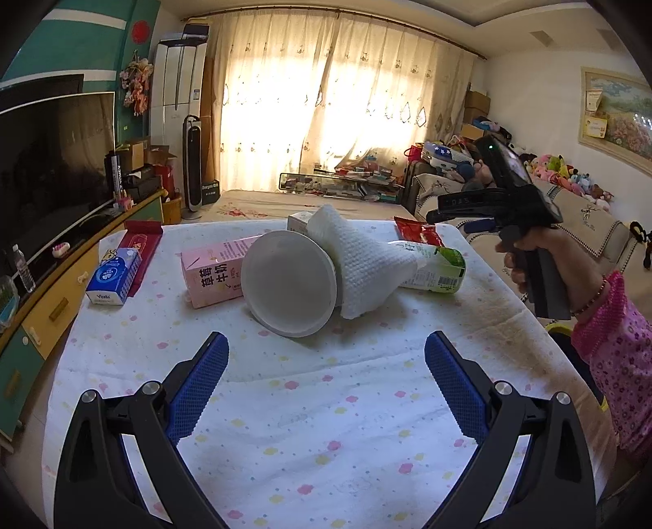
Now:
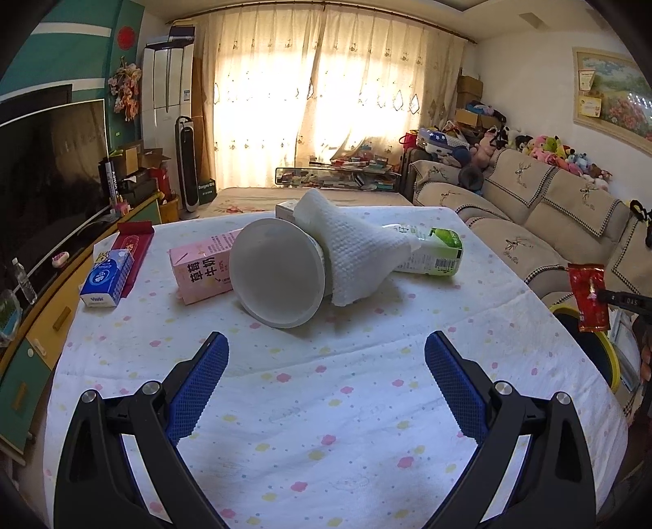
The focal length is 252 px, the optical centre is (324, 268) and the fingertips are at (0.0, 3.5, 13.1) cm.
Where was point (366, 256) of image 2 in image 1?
[376, 273]
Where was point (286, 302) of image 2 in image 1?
[296, 312]
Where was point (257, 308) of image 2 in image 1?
[267, 316]
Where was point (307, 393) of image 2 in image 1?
[314, 400]
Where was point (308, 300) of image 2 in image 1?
[318, 311]
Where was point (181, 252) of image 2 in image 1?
[193, 256]
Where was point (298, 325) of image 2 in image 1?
[307, 335]
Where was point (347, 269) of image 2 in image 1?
[357, 285]
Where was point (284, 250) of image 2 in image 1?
[296, 261]
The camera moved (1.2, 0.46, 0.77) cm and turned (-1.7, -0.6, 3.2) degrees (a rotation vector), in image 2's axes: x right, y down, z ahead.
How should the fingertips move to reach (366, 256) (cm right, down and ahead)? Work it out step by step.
Match in image 1: (376, 273)
Lens distortion: small
Corrected for the turn = (376, 273) rotated by (1.7, 0.6, -3.2) degrees = (379, 263)
Disparity in x = 379 - 366 = 13 px
Pixels from centre = 379 - 324 = 55 px
Depth = (focal length * move right - pixels from centre * move ahead) / disparity = (252 * 1.2 - 55 * 0.77) / 13 = (302.4 - 42.35) / 13 = 260.05 / 13 = 20.0 cm
Right of the camera = (x - centre x) * depth / focal length = (366 - 324) * 20.0 / 252 = 3.3 cm
Down from the camera = (y - centre y) * depth / focal length = (256 - 268) * 20.0 / 252 = -1.0 cm
From the fingertips = (right, down, depth) - fingertips = (3.3, -1.0, 20.0) - (0.0, 3.5, 13.1) = (3.3, -4.5, 6.9) cm
Is that point where the fingertips would close? no
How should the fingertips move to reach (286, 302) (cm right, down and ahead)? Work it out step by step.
Match in image 1: (296, 312)
Lens distortion: small
Corrected for the turn = (296, 312) rotated by (1.7, 0.6, -3.2) degrees = (301, 306)
Disparity in x = 301 - 286 = 15 px
Pixels from centre = 301 - 324 = -23 px
Depth = (focal length * move right - pixels from centre * move ahead) / disparity = (252 * 1.2 - (-23) * 0.77) / 15 = (302.4 - (-17.71)) / 15 = 320.11 / 15 = 21.3 cm
Right of the camera = (x - centre x) * depth / focal length = (286 - 324) * 21.3 / 252 = -3.2 cm
Down from the camera = (y - centre y) * depth / focal length = (302 - 268) * 21.3 / 252 = 2.9 cm
From the fingertips = (right, down, depth) - fingertips = (-3.2, 2.9, 21.3) - (0.0, 3.5, 13.1) = (-3.2, -0.6, 8.2) cm
Is that point where the fingertips would close? no
